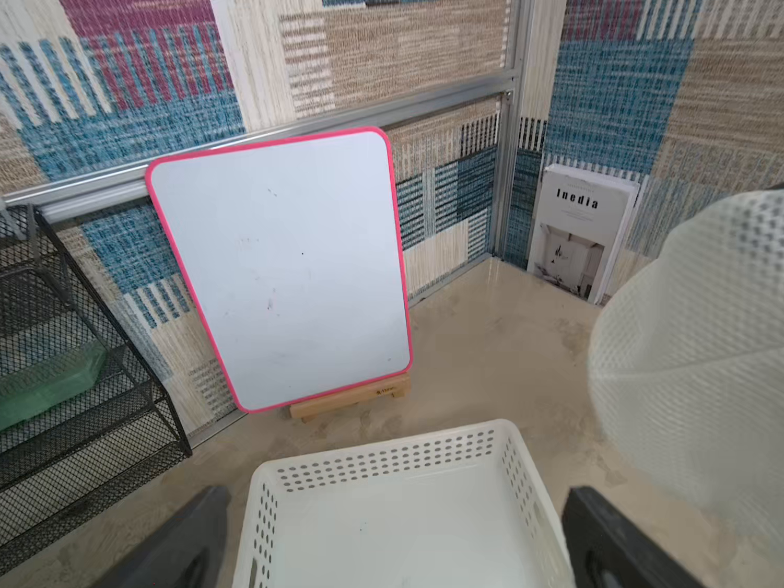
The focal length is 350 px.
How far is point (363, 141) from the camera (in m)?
0.41
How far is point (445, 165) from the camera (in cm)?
72.3
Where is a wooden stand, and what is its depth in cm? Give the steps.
Position in the image: (395, 386)
Edges: (292, 416), (410, 382)
Size in the image = √((410 - 292)² + (416 - 382)²) = 123 px
Physical size ≈ 18.5 cm
Distance = focal length × physical size / size in the image = 350 × 18.5 / 123 = 52.6 cm
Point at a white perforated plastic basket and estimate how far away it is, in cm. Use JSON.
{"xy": [413, 529], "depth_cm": 44.5}
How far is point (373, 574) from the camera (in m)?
0.41
